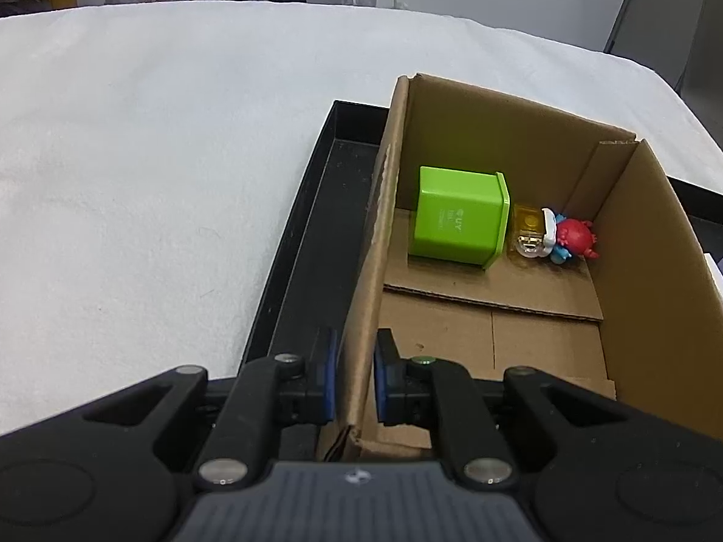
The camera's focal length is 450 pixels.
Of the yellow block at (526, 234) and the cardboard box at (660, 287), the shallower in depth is the cardboard box.
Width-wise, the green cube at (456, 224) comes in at 4.9 centimetres.
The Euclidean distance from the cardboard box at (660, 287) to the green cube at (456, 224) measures 11.5 centimetres.
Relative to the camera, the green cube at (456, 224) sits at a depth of 23.3 centimetres.
